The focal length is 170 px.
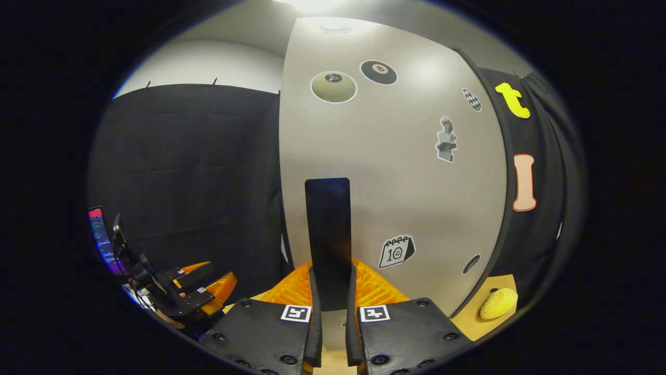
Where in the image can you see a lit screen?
(101, 239)

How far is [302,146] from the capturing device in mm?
146

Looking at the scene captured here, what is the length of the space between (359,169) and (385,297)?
12.3cm

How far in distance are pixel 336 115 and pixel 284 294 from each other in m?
0.176

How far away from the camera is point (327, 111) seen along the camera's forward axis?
0.146 meters

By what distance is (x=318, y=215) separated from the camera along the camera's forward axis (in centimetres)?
11.7

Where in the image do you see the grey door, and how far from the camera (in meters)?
(406, 172), 0.156 meters

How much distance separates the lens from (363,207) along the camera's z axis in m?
0.155

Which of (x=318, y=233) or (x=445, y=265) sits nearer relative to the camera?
(x=318, y=233)

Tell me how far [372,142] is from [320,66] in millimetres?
126

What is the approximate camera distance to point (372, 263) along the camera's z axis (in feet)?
0.519

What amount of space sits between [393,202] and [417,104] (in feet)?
0.444

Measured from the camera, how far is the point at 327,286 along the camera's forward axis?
11.9 centimetres

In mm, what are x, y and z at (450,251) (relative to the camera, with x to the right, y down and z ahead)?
(152, 89, 164)

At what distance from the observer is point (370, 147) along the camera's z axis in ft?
0.500

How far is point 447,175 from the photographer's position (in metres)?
0.160

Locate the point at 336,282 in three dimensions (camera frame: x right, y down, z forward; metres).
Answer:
(0.002, 0.087, 0.120)

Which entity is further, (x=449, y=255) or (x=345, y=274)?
(x=449, y=255)
